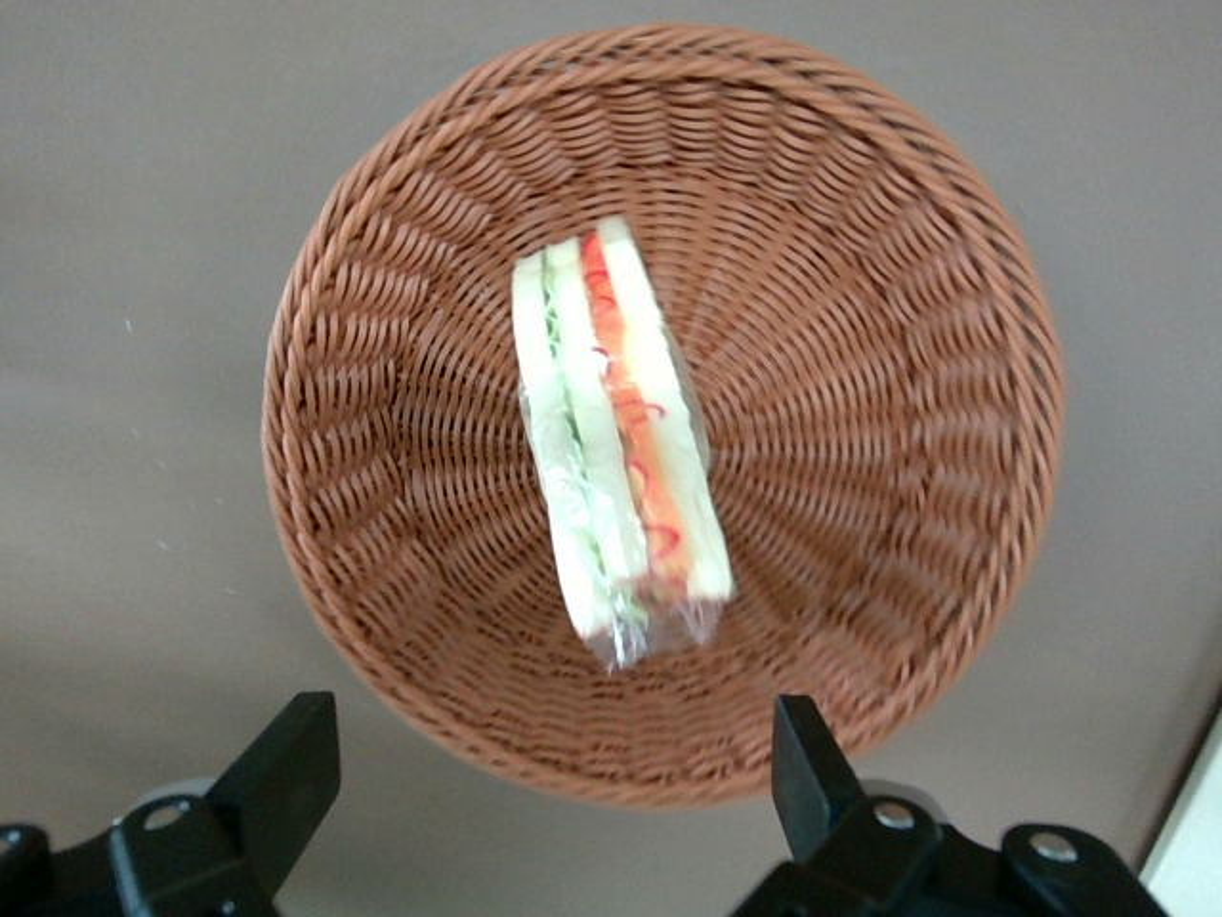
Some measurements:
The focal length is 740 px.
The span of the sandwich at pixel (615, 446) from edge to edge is 5.3 cm.
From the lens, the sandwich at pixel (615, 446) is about 22.5 cm away.
